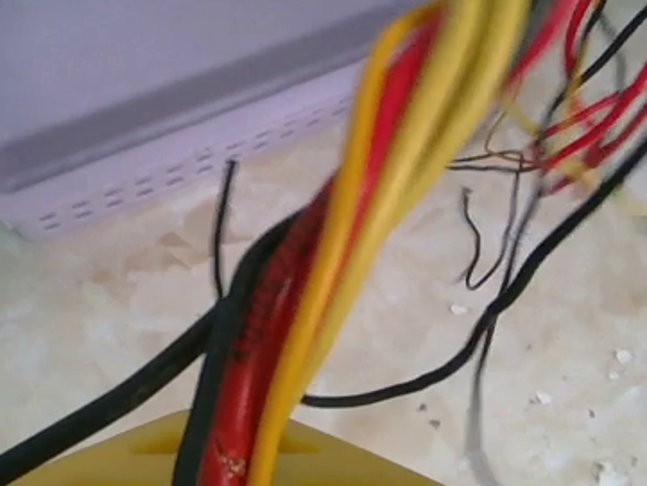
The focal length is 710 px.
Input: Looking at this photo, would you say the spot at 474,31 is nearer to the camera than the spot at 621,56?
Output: Yes.
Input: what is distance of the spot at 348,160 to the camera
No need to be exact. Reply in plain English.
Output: About 6 centimetres.
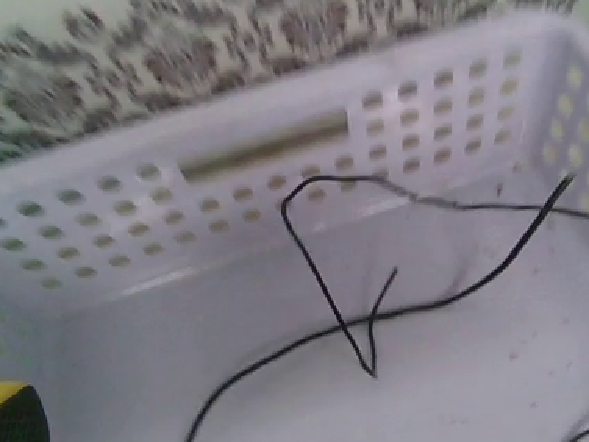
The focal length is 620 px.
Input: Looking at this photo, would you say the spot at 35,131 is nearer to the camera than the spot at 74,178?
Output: No.
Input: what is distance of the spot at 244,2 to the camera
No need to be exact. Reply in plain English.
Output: About 25 centimetres.
